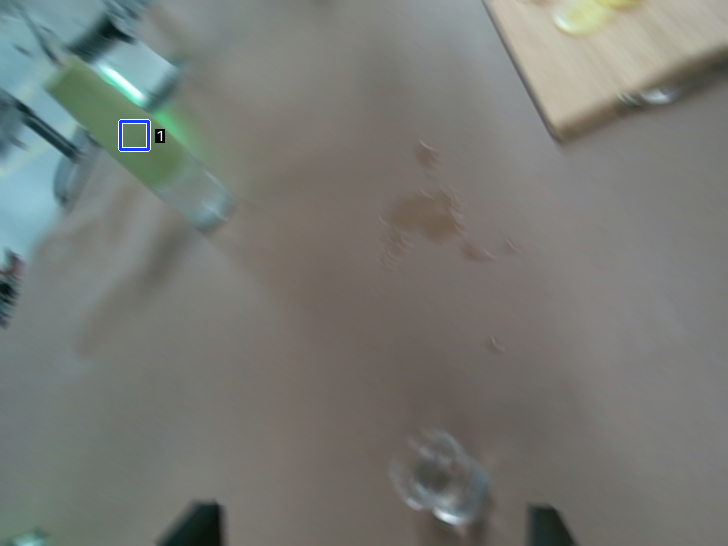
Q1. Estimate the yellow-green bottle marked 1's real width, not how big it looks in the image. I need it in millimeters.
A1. approximately 67 mm

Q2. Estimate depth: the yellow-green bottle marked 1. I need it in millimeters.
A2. approximately 614 mm

